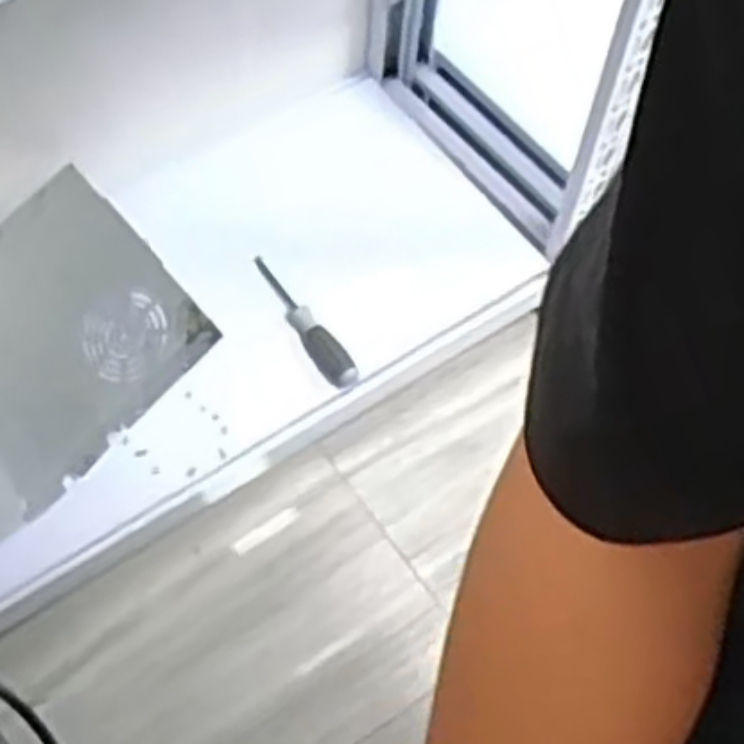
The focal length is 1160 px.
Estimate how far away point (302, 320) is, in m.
1.42
